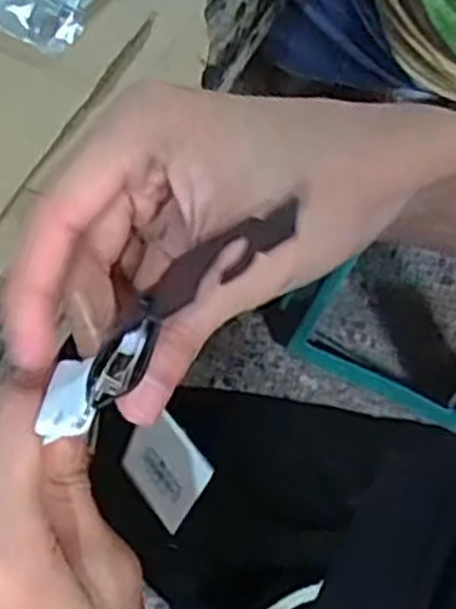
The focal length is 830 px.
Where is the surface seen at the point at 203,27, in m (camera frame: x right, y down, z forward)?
(-0.017, -0.177, 0.533)

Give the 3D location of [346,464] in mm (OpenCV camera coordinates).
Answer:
(73, 98, 520)

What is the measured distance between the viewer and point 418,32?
0.76 meters

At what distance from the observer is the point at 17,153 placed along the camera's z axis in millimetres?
476

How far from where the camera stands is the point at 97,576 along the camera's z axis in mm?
227

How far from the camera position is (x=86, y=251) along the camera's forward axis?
24.5 centimetres

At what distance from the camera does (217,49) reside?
1.764ft

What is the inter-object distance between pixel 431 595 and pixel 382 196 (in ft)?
0.79

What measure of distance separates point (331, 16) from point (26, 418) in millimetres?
702

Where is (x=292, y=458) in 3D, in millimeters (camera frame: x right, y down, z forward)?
(42, 102, 555)

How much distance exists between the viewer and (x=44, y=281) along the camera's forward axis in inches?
8.84

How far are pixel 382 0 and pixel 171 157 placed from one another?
61.6 cm

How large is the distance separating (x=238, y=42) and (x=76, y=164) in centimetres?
35.5

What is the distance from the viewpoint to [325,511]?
49.4 cm

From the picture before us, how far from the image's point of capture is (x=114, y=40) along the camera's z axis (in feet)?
1.71

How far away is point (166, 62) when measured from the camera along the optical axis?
52.4cm
